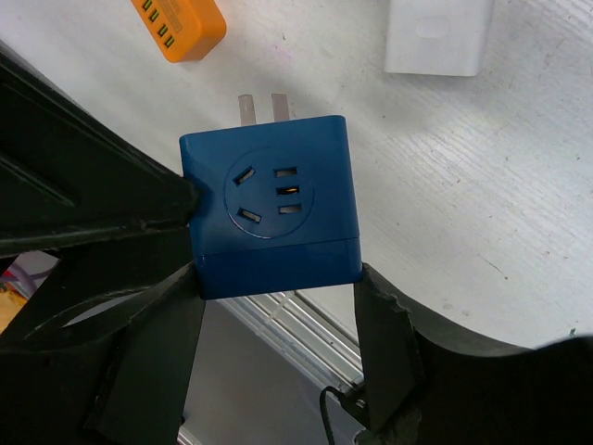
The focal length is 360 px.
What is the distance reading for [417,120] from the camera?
0.255 meters

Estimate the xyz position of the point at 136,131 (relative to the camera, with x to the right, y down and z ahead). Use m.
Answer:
(-0.177, -0.107, 0.398)

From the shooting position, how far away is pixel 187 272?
0.126 meters

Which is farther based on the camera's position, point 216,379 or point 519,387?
point 216,379

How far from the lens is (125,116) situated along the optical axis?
0.396 m

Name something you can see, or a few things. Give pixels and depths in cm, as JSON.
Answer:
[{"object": "blue cube socket", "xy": [269, 204], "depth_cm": 12.3}]

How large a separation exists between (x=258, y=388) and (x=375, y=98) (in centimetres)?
43.5

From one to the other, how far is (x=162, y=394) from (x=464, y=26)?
0.721 ft

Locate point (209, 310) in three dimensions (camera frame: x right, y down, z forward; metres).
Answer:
(-0.118, 0.111, 0.491)

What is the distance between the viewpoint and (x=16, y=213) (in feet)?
0.339

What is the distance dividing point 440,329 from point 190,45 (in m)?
0.282

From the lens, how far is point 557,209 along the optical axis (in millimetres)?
238

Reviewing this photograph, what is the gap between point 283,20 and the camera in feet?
0.877

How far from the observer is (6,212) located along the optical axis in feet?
0.338

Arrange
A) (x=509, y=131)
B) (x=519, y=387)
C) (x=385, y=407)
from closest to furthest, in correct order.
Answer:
(x=519, y=387), (x=385, y=407), (x=509, y=131)

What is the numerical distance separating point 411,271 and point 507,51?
17.6 cm

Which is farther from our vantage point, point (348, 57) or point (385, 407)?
point (348, 57)

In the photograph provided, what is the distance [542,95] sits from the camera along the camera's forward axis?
0.215 m
